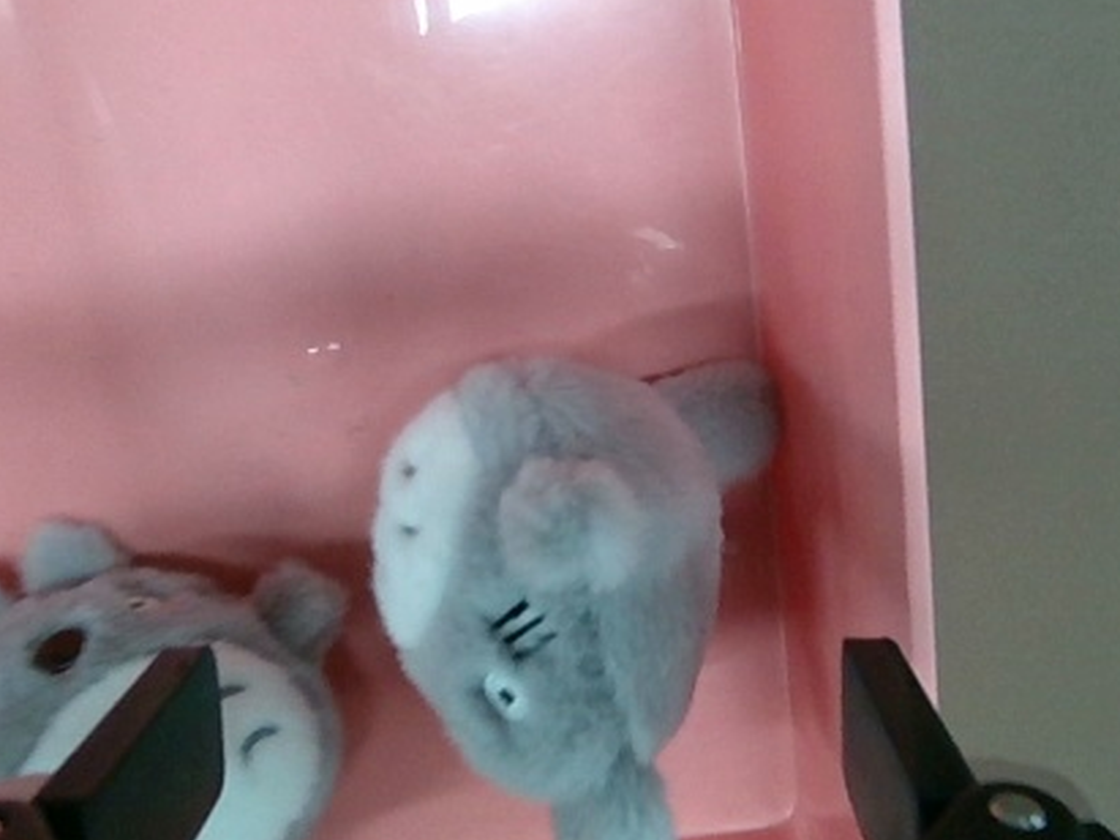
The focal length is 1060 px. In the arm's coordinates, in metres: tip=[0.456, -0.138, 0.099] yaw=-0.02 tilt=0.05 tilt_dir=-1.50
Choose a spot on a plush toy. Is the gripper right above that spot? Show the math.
Plush toy: at (549, 505)
Going straight down, the gripper lands at: (538, 582)
Error right in the image ≈ 0.003 m
Error up in the image ≈ 0.014 m
Image right, in the arm's axes = (cos(yaw), sin(yaw)) = (cos(-0.02), sin(-0.02)) = (1.000, -0.020)
Image up, in the arm's axes = (-sin(yaw), cos(yaw)) = (0.020, 1.000)
Move = error right * image right + error up * image up = 0.003 * (1.000, -0.020) + 0.014 * (0.020, 1.000) = (0.003, 0.014) m
New position = tip + move = (0.456, -0.138) + (0.003, 0.014) = (0.459, -0.124) m
Distance to move = sqrt(0.003^2 + 0.014^2) = 0.014 m
Lined up (within 0.02 m)? 0.014 < 0.02, so yes
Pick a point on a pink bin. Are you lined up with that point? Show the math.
Pink bin: at (262, 25)
Going straight down, the gripper lands at: (538, 582)
Error right in the image ≈ -0.067 m
Error up in the image ≈ 0.105 m
Image right, in the arm's axes = (cos(yaw), sin(yaw)) = (cos(-0.02), sin(-0.02)) = (1.000, -0.020)
Image up, in the arm's axes = (-sin(yaw), cos(yaw)) = (0.020, 1.000)
Move = error right * image right + error up * image up = -0.067 * (1.000, -0.020) + 0.105 * (0.020, 1.000) = (-0.065, 0.106) m
New position = tip + move = (0.456, -0.138) + (-0.065, 0.106) = (0.391, -0.032) m
Distance to move = sqrt((-0.065)^2 + 0.106^2) = 0.124 m
Lined up (within 0.02 m)? 0.124 >= 0.02, so no
